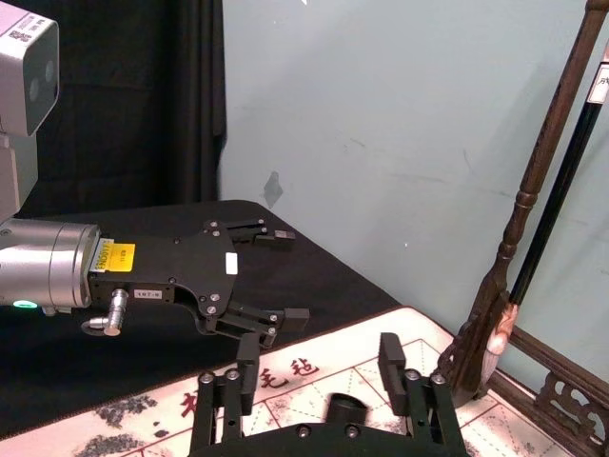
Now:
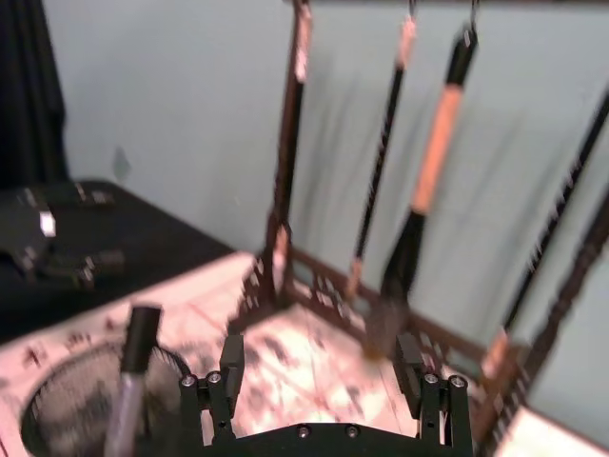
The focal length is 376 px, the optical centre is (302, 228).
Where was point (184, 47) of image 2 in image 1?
[364, 70]
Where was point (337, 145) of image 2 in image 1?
[573, 194]
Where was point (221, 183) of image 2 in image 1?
[388, 222]
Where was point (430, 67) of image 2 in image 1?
out of view
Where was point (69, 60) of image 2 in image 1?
[238, 86]
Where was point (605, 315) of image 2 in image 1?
out of view
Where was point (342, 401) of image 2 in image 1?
out of view
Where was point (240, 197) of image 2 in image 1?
[411, 241]
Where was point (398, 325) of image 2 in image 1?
out of view
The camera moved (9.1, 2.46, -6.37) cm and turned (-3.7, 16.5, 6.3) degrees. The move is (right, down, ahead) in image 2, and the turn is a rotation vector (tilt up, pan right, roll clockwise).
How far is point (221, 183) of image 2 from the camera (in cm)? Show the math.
Match in image 1: (388, 222)
Lens distortion: small
With the camera's turn undone = (388, 222) rotated by (3.7, -16.5, -6.3) degrees = (276, 195)
Parallax in x = 276 - 221 = 55 px
Pixels from centre = 276 - 302 = -26 px
Depth = (focal length · move right - pixels from centre · move ahead) / parallax = (376 · 9.1 - (-26) · (-6.37)) / 55 = (3421.6 - 165.62) / 55 = 3255.98 / 55 = 59.2 cm
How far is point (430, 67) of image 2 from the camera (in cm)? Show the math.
Match in image 1: out of view, so can't triangulate
Depth by eye ≈ 36.1 cm
